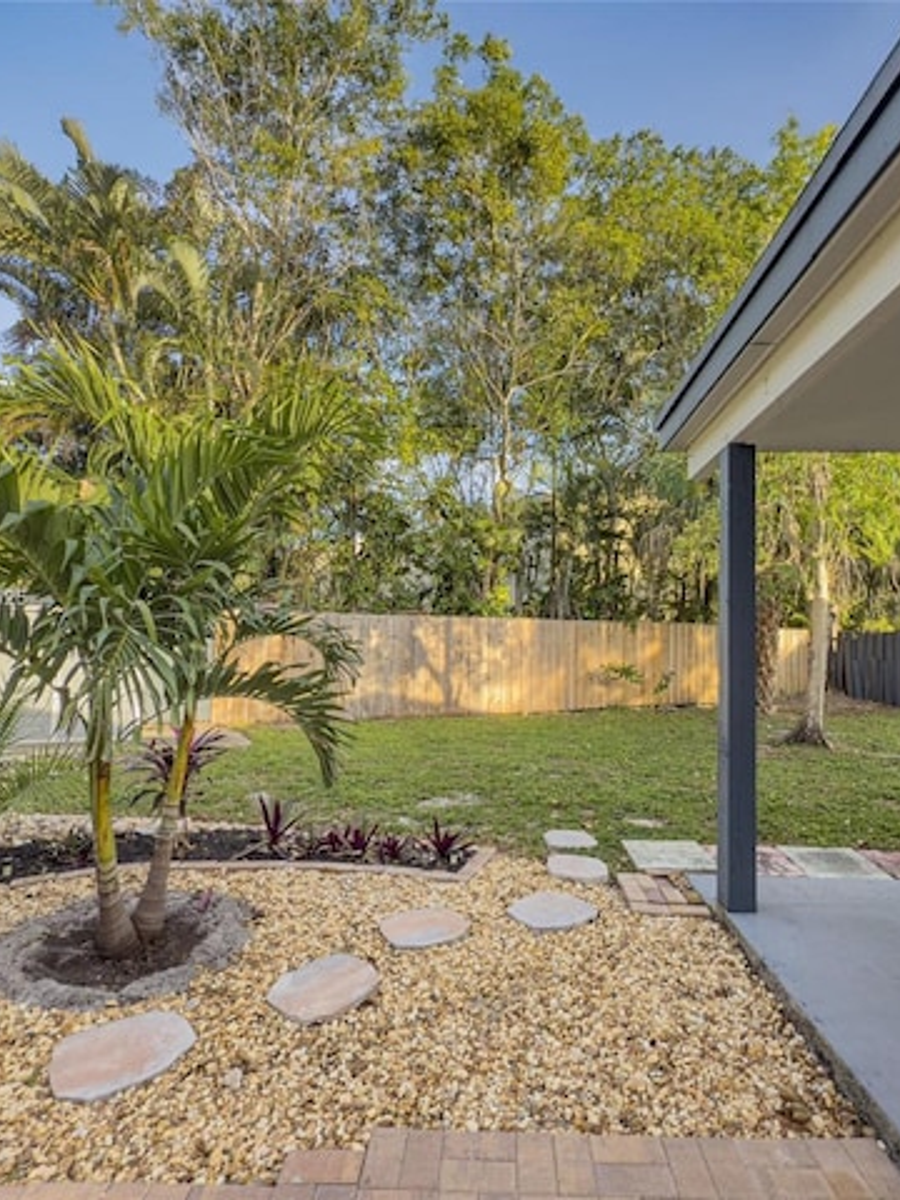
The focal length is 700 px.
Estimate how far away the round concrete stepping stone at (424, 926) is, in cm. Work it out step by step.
Edges: (380, 934), (470, 924)
True span ≈ 35.8 cm
Apparent span = sqrt((470 - 380)^2 + (934 - 924)^2) = 91 px
Depth = focal length * true span / apparent span = 700 * 35.8 / 91 = 275.4 cm
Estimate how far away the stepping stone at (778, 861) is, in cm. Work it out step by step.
Edges: (759, 874), (804, 874)
True span ≈ 24.1 cm
Apparent span = 804 - 759 = 45 px
Depth = focal length * true span / apparent span = 700 * 24.1 / 45 = 374.9 cm
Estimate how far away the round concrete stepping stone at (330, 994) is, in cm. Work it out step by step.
Edges: (276, 1011), (374, 965)
True span ≈ 36.0 cm
Apparent span = sqrt((374 - 276)^2 + (1011 - 965)^2) = 108 px
Depth = focal length * true span / apparent span = 700 * 36.0 / 108 = 233.3 cm
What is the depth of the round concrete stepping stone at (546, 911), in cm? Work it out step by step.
Edges: (507, 911), (598, 911)
True span ≈ 39.0 cm
Apparent span = 598 - 507 = 91 px
Depth = focal length * true span / apparent span = 700 * 39.0 / 91 = 300.0 cm
